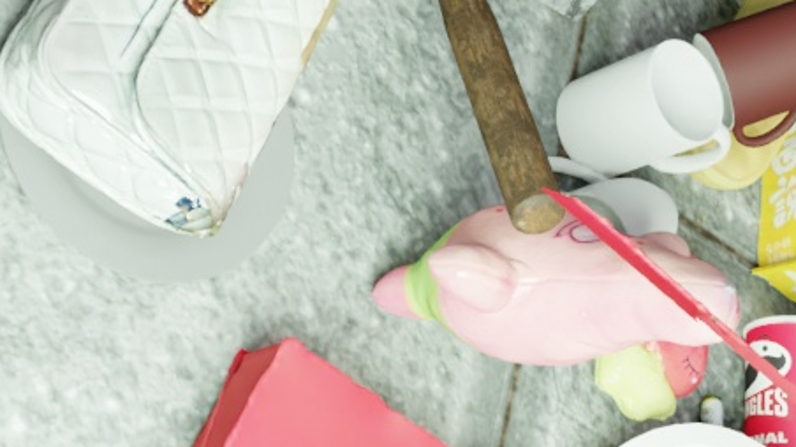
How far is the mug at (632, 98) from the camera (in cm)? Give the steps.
Edge pixels: (555, 108), (727, 108)
Actual span ≈ 12.0 cm
Span in the image = 727 − 555 = 172 px
Focal length ≈ 1620 px
Depth = focal length × actual span / span in the image = 1620 × 12.0 / 172 = 113.0 cm
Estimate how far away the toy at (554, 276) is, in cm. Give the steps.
Edge pixels: (391, 269), (739, 325)
Actual span ≈ 20.0 cm
Span in the image = √((739 − 391)² + (325 − 269)²) = 352 px
Depth = focal length × actual span / span in the image = 1620 × 20.0 / 352 = 92.0 cm
